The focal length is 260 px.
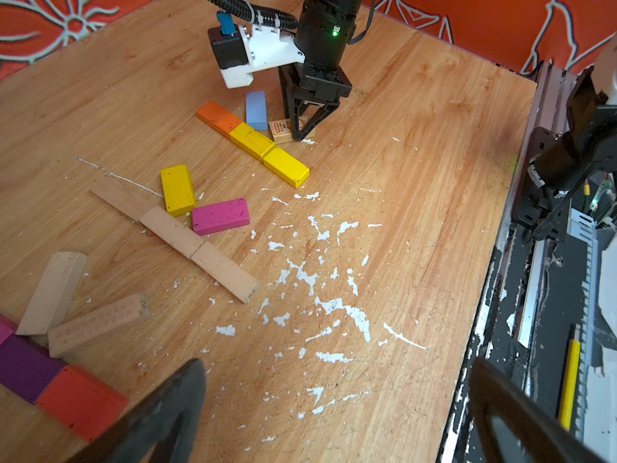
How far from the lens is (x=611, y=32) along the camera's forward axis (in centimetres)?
41.7

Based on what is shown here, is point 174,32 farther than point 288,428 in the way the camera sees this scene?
Yes

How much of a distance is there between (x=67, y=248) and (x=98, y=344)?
0.11m

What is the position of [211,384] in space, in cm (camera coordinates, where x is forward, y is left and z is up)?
(25.9, 8.9, -13.4)

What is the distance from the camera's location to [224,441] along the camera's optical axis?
242 millimetres

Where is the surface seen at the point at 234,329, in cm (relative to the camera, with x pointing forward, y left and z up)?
(27.9, 7.4, -9.4)

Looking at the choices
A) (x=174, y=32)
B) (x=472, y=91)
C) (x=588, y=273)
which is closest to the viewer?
(x=588, y=273)

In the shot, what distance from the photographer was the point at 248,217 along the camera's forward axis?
318 mm

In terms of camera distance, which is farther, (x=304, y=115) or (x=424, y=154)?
(x=304, y=115)

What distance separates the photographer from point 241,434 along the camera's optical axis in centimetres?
24.3

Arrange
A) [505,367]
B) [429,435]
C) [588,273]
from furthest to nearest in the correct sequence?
1. [588,273]
2. [505,367]
3. [429,435]

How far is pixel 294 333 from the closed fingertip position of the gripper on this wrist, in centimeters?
18.9

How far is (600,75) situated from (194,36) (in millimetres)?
590

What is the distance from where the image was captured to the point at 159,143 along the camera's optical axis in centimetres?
37.6

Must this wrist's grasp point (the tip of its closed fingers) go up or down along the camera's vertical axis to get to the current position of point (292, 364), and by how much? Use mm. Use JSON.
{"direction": "down", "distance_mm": 76}

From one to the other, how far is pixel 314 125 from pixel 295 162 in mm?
61

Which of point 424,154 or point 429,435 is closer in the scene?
point 429,435

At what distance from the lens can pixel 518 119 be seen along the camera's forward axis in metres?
0.42

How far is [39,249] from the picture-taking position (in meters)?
0.31

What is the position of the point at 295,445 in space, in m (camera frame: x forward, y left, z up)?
(0.239, 0.010, -0.178)

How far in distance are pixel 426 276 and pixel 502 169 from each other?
22.2 cm

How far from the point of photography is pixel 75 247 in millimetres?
315

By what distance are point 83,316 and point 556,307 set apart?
0.51 m

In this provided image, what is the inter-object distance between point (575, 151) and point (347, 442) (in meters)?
0.41

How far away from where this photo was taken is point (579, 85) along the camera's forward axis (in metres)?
0.27

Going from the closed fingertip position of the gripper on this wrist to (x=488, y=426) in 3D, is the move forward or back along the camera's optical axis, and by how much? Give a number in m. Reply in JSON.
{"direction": "back", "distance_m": 0.022}

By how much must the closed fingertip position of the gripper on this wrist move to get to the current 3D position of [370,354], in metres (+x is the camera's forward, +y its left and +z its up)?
(0.172, -0.054, -0.072)
